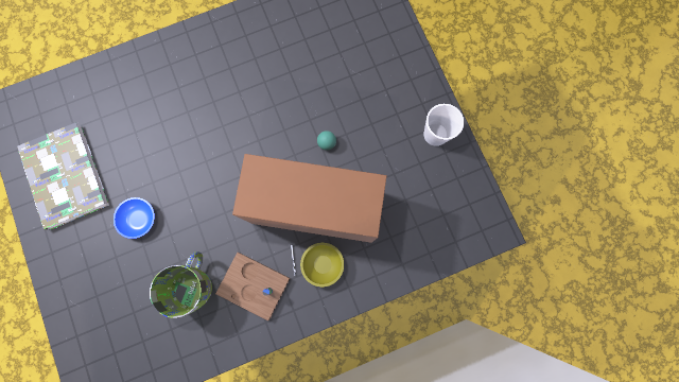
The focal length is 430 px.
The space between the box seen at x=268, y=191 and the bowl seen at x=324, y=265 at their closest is 16 mm.
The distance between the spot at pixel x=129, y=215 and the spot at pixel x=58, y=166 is 179 mm.
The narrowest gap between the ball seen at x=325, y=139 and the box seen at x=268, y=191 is 65 mm.
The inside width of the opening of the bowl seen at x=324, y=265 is 75 mm.
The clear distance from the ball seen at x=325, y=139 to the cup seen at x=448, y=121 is 181 mm.
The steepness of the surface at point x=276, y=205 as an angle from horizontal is 0 degrees.
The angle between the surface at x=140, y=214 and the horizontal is 1 degree.
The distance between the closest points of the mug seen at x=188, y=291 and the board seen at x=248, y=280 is 10 mm.
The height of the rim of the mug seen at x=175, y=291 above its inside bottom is 93 mm.
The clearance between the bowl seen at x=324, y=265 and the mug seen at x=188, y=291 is 176 mm.
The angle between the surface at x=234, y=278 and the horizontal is 0 degrees.
